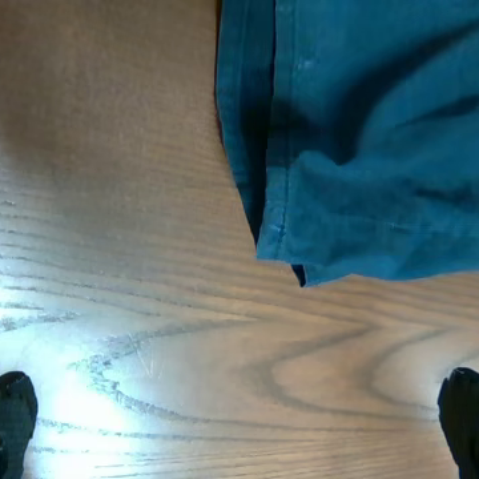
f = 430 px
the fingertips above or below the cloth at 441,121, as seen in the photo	Below
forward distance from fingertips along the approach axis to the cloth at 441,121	0.24 m
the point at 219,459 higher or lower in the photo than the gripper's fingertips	Lower
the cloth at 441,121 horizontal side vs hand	Right
